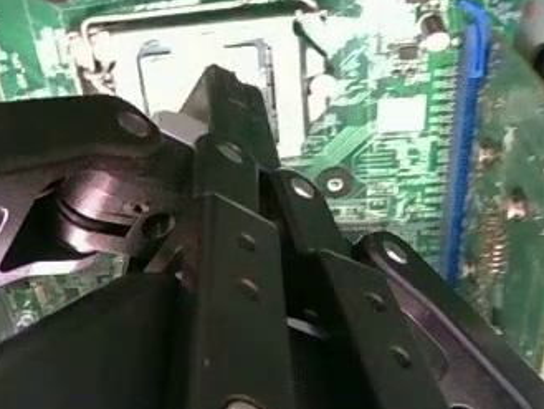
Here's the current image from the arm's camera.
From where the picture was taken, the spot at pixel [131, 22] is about 18 cm away.
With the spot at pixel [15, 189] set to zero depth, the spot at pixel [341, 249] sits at 3 cm.
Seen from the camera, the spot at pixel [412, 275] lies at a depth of 12 cm.
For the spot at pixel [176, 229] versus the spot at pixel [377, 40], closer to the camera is the spot at pixel [176, 229].
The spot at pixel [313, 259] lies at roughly 11 cm from the camera.
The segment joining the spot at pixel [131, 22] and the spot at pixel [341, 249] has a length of 10 cm.
